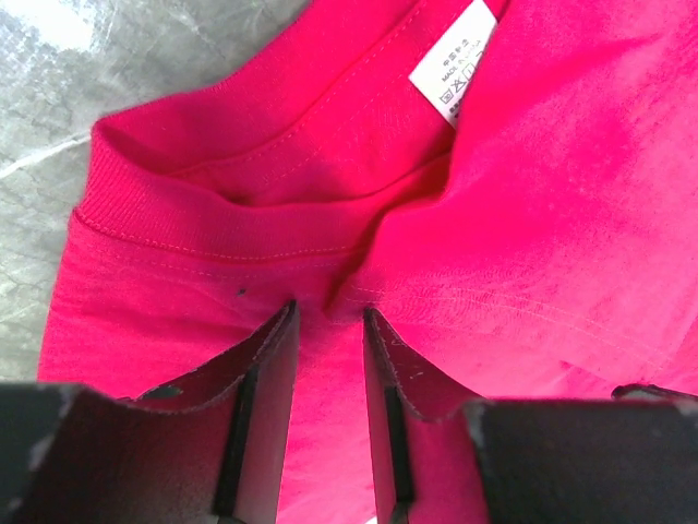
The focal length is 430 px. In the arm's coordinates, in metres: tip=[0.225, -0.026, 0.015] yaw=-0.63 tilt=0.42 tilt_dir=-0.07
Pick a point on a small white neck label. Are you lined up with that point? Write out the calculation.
Small white neck label: at (444, 71)
Spot straight below the gripper: (330, 314)
Gap right in the picture ≈ 0.033 m
Gap up in the picture ≈ 0.077 m
Picture right, in the arm's axes = (cos(yaw), sin(yaw)) = (cos(-0.63), sin(-0.63)) = (0.808, -0.589)
Picture up, in the arm's axes = (-sin(yaw), cos(yaw)) = (0.589, 0.808)
Move = gap right × picture right + gap up × picture up = 0.033 × (0.808, -0.589) + 0.077 × (0.589, 0.808) = (0.072, 0.043) m
Goal = tip + move = (0.225, -0.026) + (0.072, 0.043) = (0.297, 0.017) m
Distance to move = √(0.072² + 0.043²) = 0.084 m
Lined up (within 0.02 m)? 0.084 ≥ 0.02, so no
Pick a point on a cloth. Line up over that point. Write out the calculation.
Cloth: at (521, 240)
Spot straight below the gripper: (330, 314)
Gap right in the picture ≈ 0.067 m
Gap up in the picture ≈ 0.022 m
Picture right, in the arm's axes = (cos(yaw), sin(yaw)) = (cos(-0.63), sin(-0.63)) = (0.808, -0.589)
Picture up, in the arm's axes = (-sin(yaw), cos(yaw)) = (0.589, 0.808)
Move = gap right × picture right + gap up × picture up = 0.067 × (0.808, -0.589) + 0.022 × (0.589, 0.808) = (0.067, -0.022) m
Goal = tip + move = (0.225, -0.026) + (0.067, -0.022) = (0.292, -0.048) m
Distance to move = √(0.067² + (-0.022)²) = 0.071 m
Lined up before the move (within 0.02 m)? 0.071 ≥ 0.02, so no
